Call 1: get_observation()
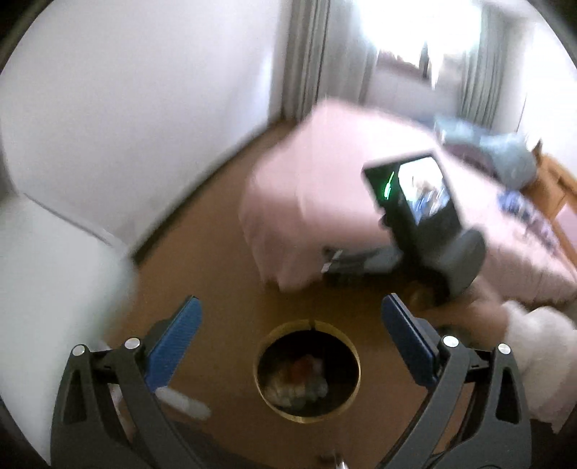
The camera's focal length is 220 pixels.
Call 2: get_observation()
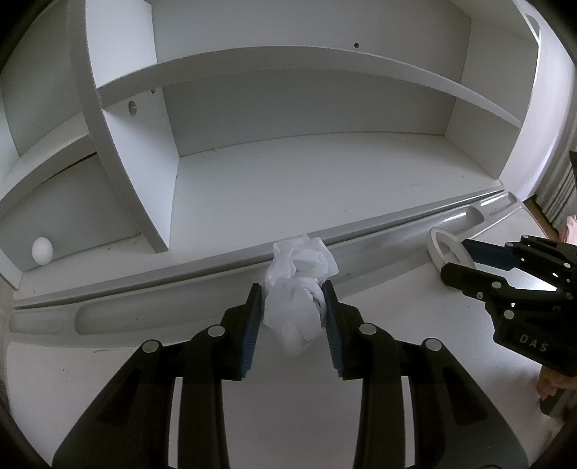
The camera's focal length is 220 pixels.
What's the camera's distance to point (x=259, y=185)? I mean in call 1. That's 516 mm.
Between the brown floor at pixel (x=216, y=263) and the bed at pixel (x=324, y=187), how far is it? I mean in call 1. The distance is about 498 mm.
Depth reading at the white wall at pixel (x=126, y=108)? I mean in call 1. I'd estimate 460 mm.
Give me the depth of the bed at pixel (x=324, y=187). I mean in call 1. Roughly 532 mm from the viewpoint.
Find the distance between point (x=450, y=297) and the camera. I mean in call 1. The depth is 102 mm.
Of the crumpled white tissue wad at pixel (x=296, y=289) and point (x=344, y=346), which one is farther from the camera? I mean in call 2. I think the crumpled white tissue wad at pixel (x=296, y=289).
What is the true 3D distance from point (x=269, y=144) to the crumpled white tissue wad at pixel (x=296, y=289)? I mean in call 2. They're about 184 mm apart.
